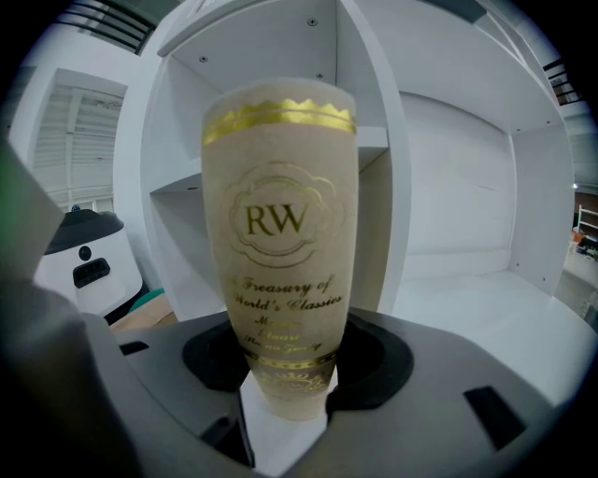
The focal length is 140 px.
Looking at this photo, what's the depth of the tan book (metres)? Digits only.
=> 0.043
